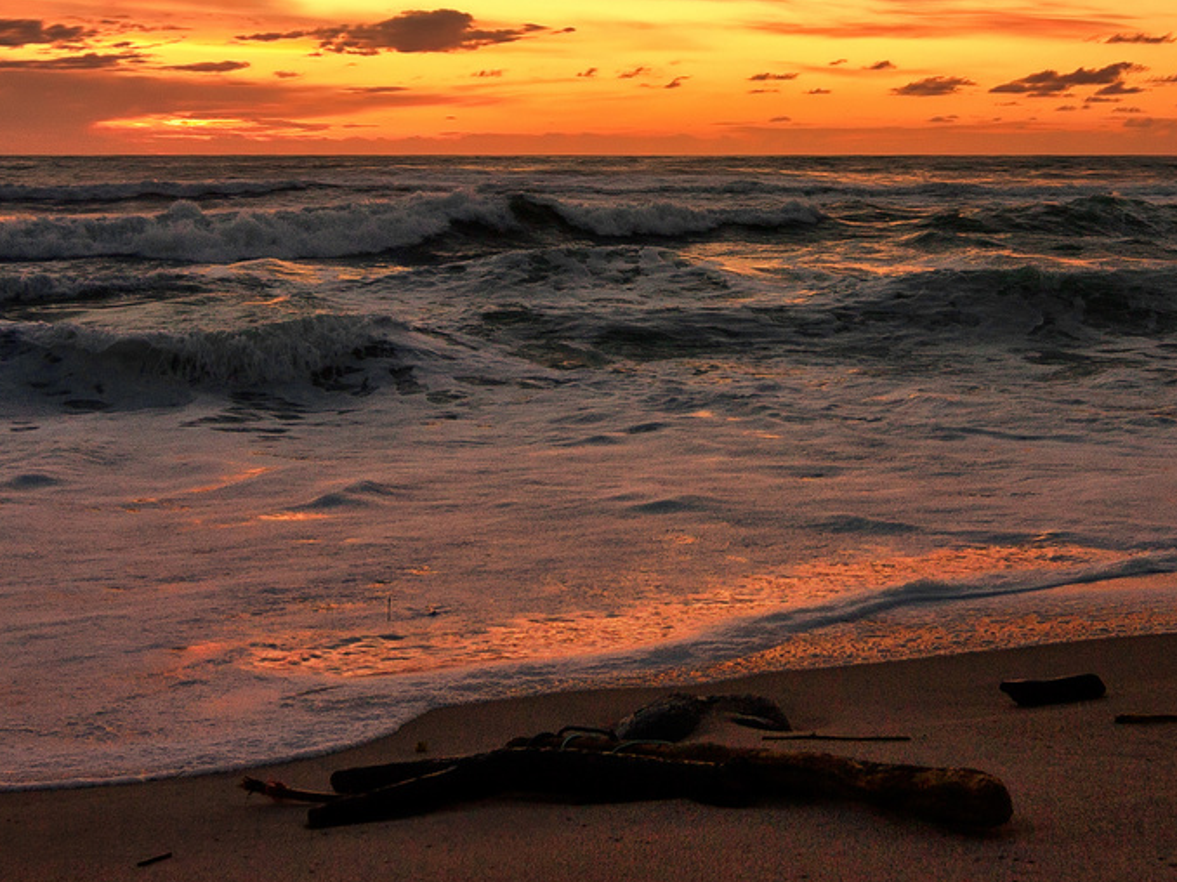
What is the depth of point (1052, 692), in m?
4.309
